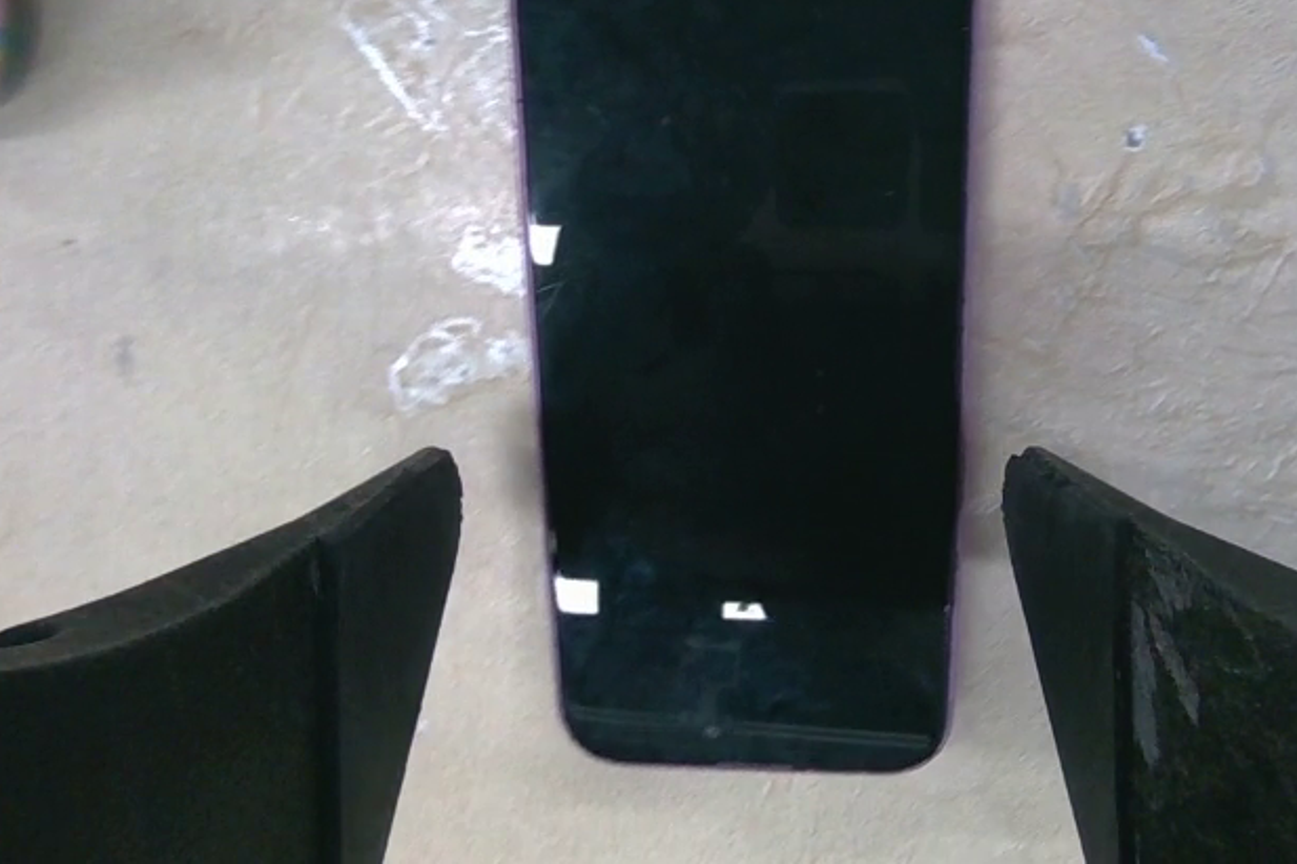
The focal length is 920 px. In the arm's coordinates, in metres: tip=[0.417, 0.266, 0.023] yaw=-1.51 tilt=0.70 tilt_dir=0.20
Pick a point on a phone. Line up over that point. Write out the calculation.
Phone: at (747, 22)
Where the gripper would land: (735, 459)
Error right in the picture ≈ 0.002 m
Error up in the picture ≈ 0.069 m
Picture right, in the arm's axes = (cos(yaw), sin(yaw)) = (cos(-1.51), sin(-1.51)) = (0.061, -0.998)
Picture up, in the arm's axes = (-sin(yaw), cos(yaw)) = (0.998, 0.061)
Move = error right * picture right + error up * picture up = 0.002 * (0.061, -0.998) + 0.069 * (0.998, 0.061) = (0.069, 0.002) m
Goal = tip + move = (0.417, 0.266) + (0.069, 0.002) = (0.486, 0.268) m
Distance to move = sqrt(0.069^2 + 0.002^2) = 0.069 m
Already lined up (within 0.02 m)? 0.069 >= 0.02, so no
